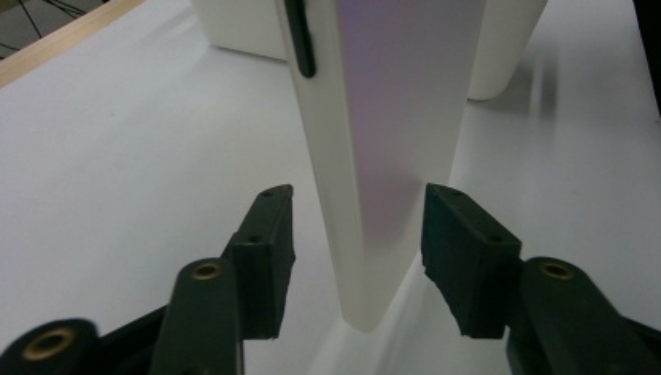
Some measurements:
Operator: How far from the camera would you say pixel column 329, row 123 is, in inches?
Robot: 3.5
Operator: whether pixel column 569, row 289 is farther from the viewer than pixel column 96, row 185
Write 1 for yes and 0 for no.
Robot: 0
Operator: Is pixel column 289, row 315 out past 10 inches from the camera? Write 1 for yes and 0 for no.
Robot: 0
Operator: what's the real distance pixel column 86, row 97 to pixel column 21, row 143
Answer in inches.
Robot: 2.4
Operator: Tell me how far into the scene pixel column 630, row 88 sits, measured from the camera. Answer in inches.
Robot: 10.1
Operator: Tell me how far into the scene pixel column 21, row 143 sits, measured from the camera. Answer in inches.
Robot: 9.9
